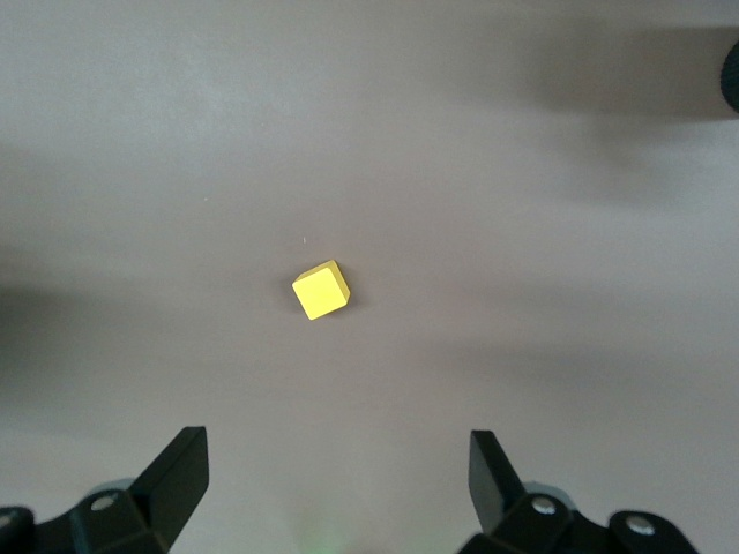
In the left-right direction, the yellow block is displaced from the claw by 45mm to the left.
To bring the jaws onto the yellow block vertically in the wrist view, the gripper should travel 6mm up.
Along the camera's viewing axis, the yellow block is 519mm out.
